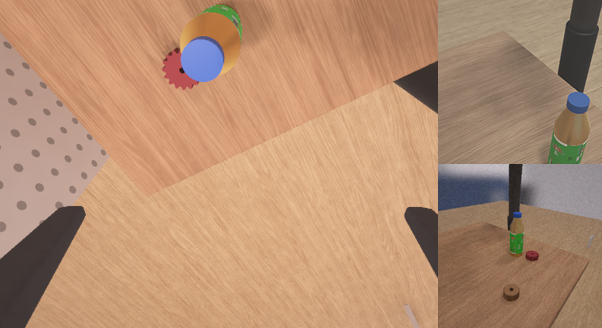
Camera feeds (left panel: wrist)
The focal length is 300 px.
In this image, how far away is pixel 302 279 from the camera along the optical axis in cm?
198.6

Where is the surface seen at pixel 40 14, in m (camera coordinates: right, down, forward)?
(-0.211, -0.177, 0.356)

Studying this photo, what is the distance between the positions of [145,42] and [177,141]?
0.141 m

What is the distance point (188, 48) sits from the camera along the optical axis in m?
0.203

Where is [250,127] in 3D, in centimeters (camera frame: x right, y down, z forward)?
(4.4, -5.2, 41.3)

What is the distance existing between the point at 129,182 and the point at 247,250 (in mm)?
815

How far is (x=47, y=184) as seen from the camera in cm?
67.5

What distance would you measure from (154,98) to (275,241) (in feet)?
5.173

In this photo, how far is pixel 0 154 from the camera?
61.1 centimetres

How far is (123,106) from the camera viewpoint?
412 mm

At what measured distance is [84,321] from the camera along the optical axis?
242.0 cm

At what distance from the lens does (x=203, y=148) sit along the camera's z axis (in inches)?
17.23

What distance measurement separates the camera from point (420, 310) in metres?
2.071

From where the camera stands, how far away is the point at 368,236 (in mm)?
1738

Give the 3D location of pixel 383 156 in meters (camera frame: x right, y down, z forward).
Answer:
(0.817, -0.036, 1.441)
